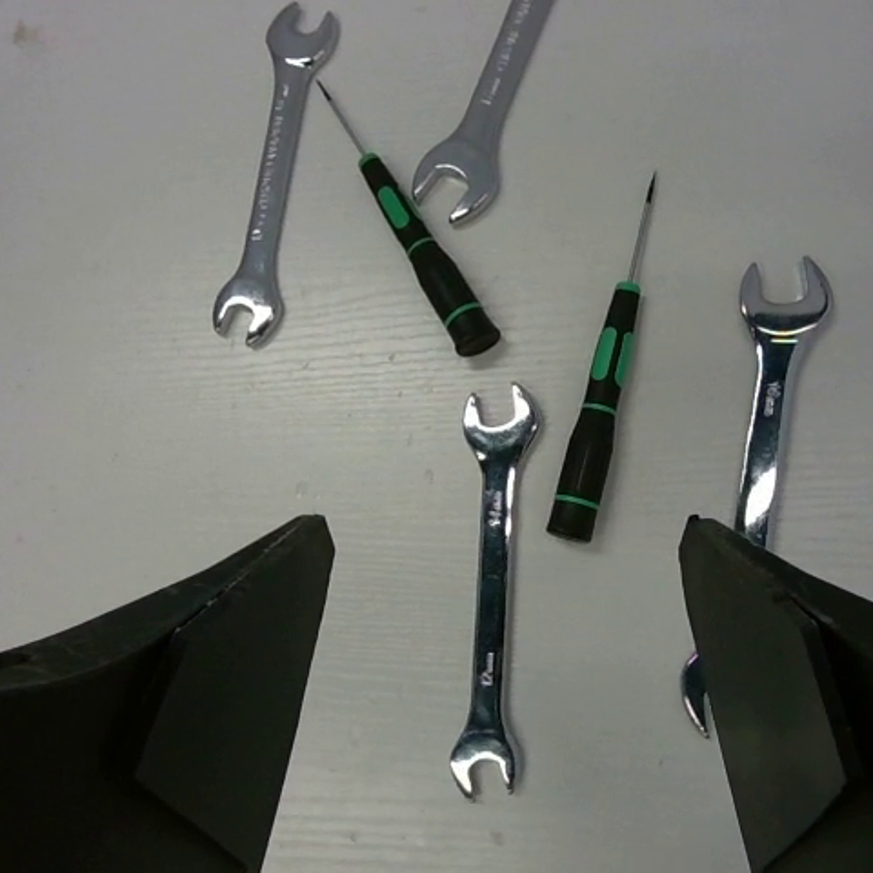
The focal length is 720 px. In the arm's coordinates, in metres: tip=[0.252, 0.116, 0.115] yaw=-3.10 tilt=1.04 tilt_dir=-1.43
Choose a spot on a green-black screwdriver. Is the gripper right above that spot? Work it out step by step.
Green-black screwdriver: pixel (590, 444)
Spot straight below the gripper: (560, 544)
Offset right in the picture ≈ 0.012 m
Offset up in the picture ≈ 0.035 m
Picture right, in the arm's axes = (cos(yaw), sin(yaw)) = (cos(-3.10), sin(-3.10)) = (-0.999, -0.042)
Picture up, in the arm's axes = (-sin(yaw), cos(yaw)) = (0.042, -0.999)
Move = offset right × picture right + offset up × picture up = 0.012 × (-0.999, -0.042) + 0.035 × (0.042, -0.999) = (-0.011, -0.035) m
Target = tip + move = (0.252, 0.116) + (-0.011, -0.035) = (0.241, 0.081) m
Distance to move = √((-0.011)² + (-0.035)²) = 0.037 m
Lined up (within 0.02 m)? 0.037 ≥ 0.02, so no
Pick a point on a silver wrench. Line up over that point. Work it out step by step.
Silver wrench: pixel (464, 155)
Spot straight below the gripper: (560, 544)
Offset right in the picture ≈ -0.036 m
Offset up in the picture ≈ 0.156 m
Picture right, in the arm's axes = (cos(yaw), sin(yaw)) = (cos(-3.10), sin(-3.10)) = (-0.999, -0.042)
Picture up, in the arm's axes = (-sin(yaw), cos(yaw)) = (0.042, -0.999)
Move = offset right × picture right + offset up × picture up = -0.036 × (-0.999, -0.042) + 0.156 × (0.042, -0.999) = (0.043, -0.154) m
Target = tip + move = (0.252, 0.116) + (0.043, -0.154) = (0.295, -0.038) m
Distance to move = √(0.043² + (-0.154)²) = 0.160 m
Already lined up (within 0.02 m)? 0.160 ≥ 0.02, so no
